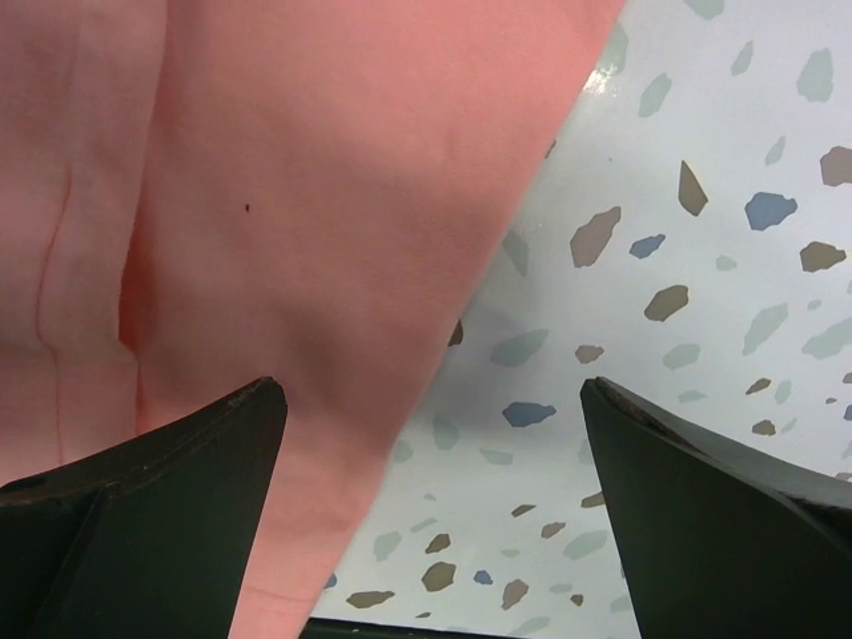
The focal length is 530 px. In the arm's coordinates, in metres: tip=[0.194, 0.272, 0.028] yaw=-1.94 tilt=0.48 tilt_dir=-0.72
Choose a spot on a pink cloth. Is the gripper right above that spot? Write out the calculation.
Pink cloth: at (253, 189)
Where the gripper would land: (422, 363)
Gap right in the image ≈ -0.043 m
Gap up in the image ≈ 0.055 m
Image right, in the arm's axes = (cos(yaw), sin(yaw)) = (cos(-1.94), sin(-1.94)) = (-0.361, -0.933)
Image up, in the arm's axes = (-sin(yaw), cos(yaw)) = (0.933, -0.361)
Move = gap right · image right + gap up · image up = -0.043 · (-0.361, -0.933) + 0.055 · (0.933, -0.361) = (0.067, 0.020) m
Goal = tip + move = (0.194, 0.272) + (0.067, 0.020) = (0.261, 0.292) m
Distance to move = √(0.067² + 0.020²) = 0.070 m
Lined up (within 0.02 m)? 0.070 ≥ 0.02, so no
